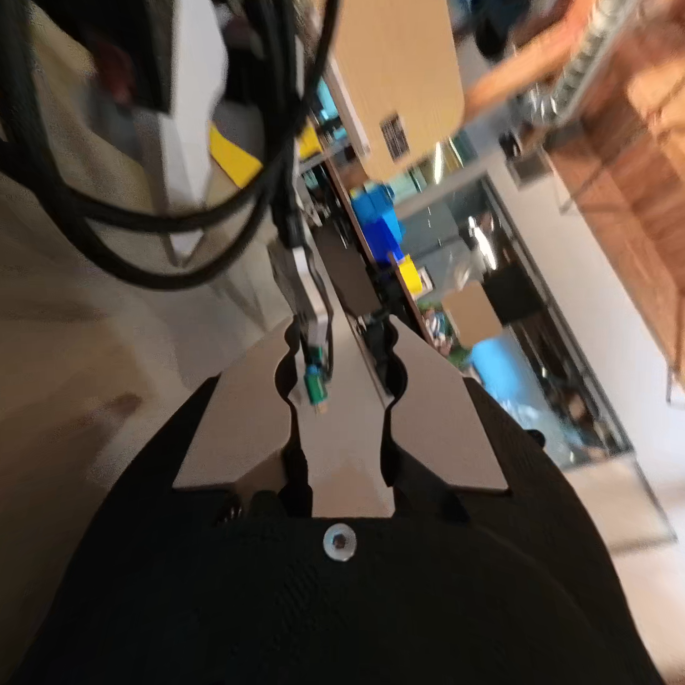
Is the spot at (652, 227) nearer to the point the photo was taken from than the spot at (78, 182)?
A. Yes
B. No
B
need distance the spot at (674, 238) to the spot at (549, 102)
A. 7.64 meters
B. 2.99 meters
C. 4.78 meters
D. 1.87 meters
D
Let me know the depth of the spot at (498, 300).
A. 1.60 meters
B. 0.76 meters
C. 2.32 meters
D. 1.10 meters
A
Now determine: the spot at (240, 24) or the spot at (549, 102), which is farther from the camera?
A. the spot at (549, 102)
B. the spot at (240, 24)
A
